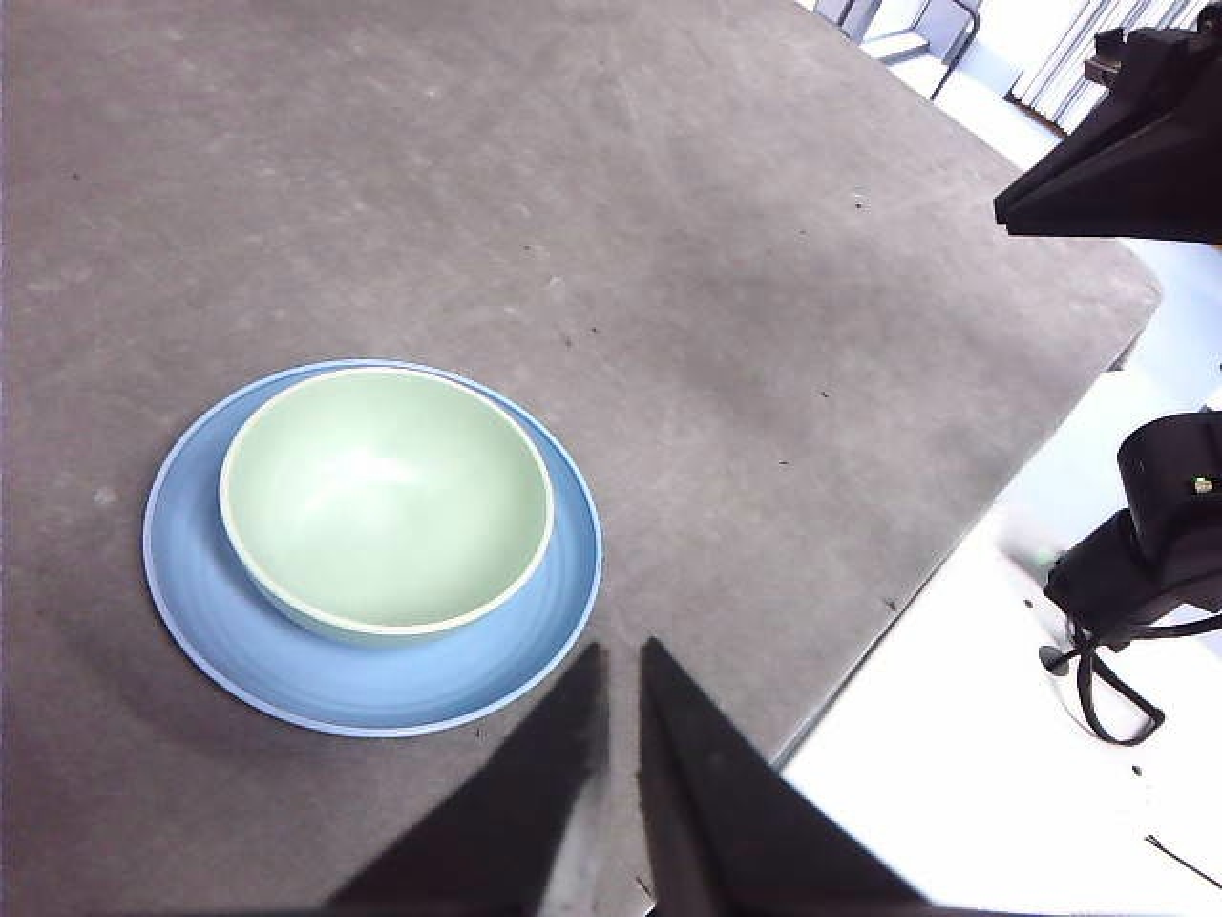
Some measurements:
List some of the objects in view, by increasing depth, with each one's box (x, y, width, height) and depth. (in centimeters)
- blue plate: [143, 359, 458, 378], 36.8 cm
- light green bowl: [220, 367, 334, 277], 42.7 cm

